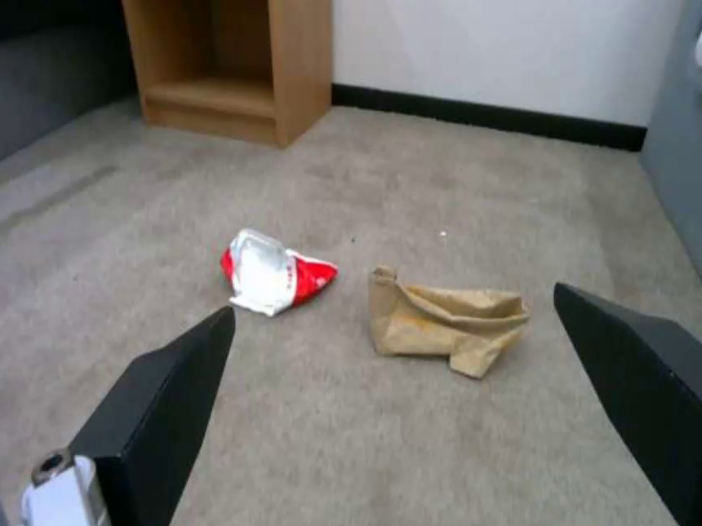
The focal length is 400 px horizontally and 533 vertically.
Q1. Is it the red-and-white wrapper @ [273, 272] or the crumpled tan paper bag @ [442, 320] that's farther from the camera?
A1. The red-and-white wrapper.

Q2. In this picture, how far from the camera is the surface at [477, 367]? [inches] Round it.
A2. 18 inches.

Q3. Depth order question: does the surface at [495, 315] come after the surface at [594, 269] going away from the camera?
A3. No.

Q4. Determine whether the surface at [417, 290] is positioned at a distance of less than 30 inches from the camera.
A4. Yes.

